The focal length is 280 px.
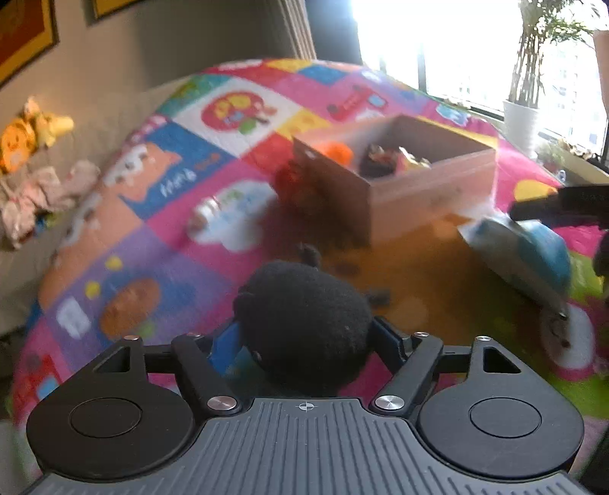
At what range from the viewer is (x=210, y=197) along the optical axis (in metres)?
0.398

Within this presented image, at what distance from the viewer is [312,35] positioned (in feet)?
3.167

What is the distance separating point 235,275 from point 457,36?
2990 millimetres

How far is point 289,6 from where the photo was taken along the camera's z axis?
78.8 centimetres

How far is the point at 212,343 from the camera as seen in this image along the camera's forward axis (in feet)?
0.346

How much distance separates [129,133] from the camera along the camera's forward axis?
95.5 centimetres

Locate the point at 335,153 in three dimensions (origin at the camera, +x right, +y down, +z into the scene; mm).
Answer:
(44, -143, 400)

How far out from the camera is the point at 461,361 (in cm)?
8.4

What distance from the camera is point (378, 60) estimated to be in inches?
112.10

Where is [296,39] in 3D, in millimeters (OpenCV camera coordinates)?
(-35, -815, 875)

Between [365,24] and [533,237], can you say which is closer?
[533,237]

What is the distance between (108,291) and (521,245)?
1.365ft

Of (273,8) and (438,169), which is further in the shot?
(273,8)

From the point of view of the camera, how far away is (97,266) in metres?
0.292

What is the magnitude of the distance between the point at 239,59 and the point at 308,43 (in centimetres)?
43.5

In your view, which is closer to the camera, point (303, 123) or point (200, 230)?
point (200, 230)

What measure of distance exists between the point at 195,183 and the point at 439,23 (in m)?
2.977
